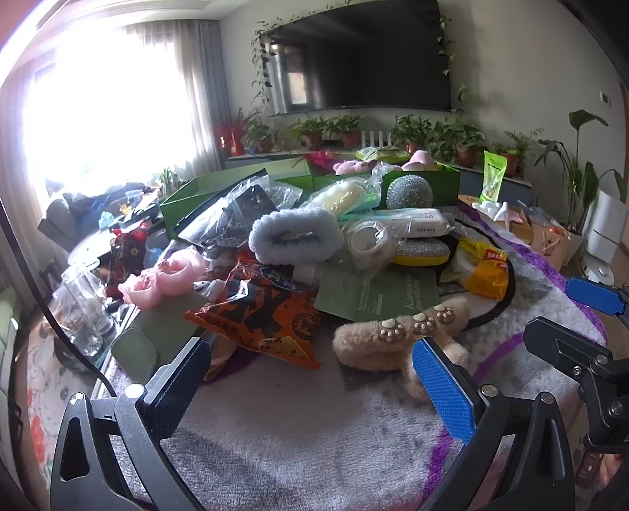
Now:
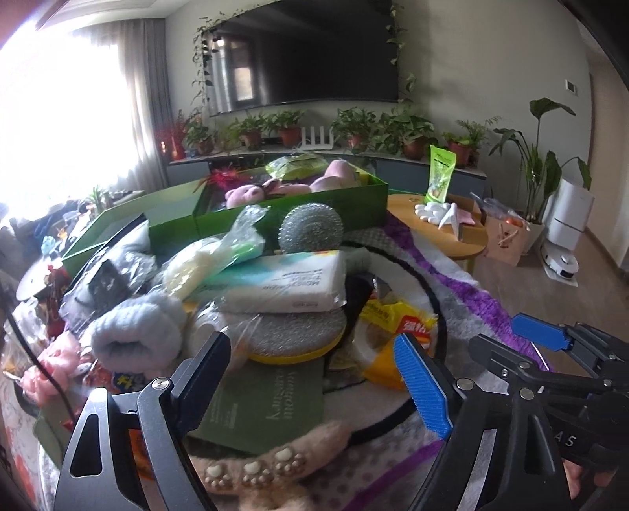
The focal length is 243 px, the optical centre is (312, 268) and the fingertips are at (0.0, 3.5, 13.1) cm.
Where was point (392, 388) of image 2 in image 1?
[485, 296]
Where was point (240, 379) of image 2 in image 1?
[381, 278]
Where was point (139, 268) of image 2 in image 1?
[288, 195]
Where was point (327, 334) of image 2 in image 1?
[442, 249]
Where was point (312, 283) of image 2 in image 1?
[428, 217]
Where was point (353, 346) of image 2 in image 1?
[457, 262]
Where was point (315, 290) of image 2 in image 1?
[433, 220]
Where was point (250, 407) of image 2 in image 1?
[391, 298]
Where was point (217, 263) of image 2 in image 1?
[362, 196]
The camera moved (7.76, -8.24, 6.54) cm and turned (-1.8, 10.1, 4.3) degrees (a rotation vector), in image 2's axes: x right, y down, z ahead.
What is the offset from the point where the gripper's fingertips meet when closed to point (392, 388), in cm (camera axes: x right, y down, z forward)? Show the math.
In image 1: (485, 296)
Lens distortion: too large to triangulate
Depth by eye ≈ 16.3 cm
Right of the camera ≈ 6.1 cm
Down from the camera ≈ 9.1 cm
Offset = (right, down, depth) − fingertips = (6.1, 9.1, 16.3) − (0.0, 3.5, 13.1) = (6.1, 5.6, 3.2) cm
Between the fingers? no
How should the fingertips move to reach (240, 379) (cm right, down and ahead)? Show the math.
In image 1: (381, 278)
Lens distortion: too large to triangulate
Depth by eye ≈ 16.1 cm
Right of the camera ≈ -5.4 cm
Down from the camera ≈ 8.2 cm
Offset = (right, down, depth) − fingertips = (-5.4, 8.2, 16.1) − (0.0, 3.5, 13.1) = (-5.4, 4.7, 3.0) cm
Between the fingers? no
